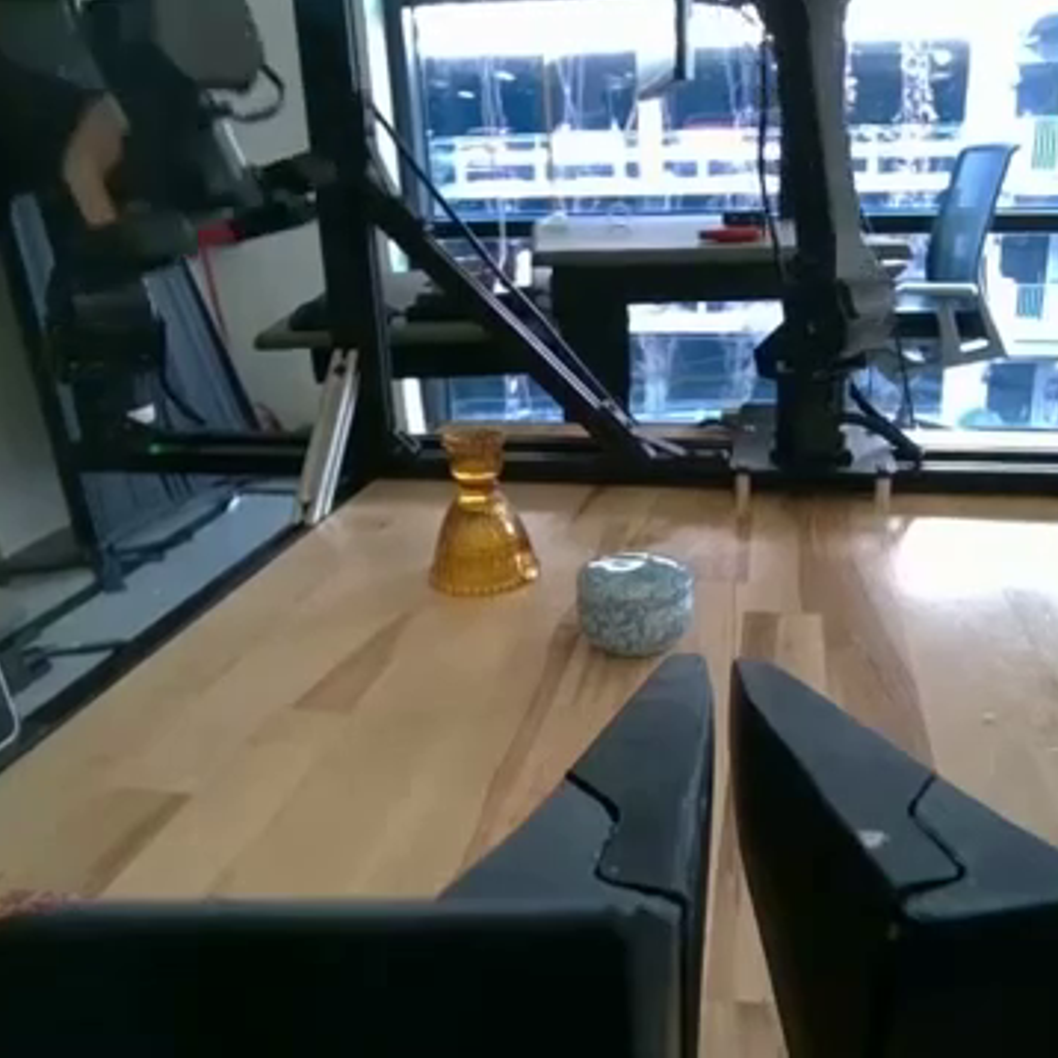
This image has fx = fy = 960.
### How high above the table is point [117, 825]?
0 mm

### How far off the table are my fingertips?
186 mm

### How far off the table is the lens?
242 mm

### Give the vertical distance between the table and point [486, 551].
22 mm

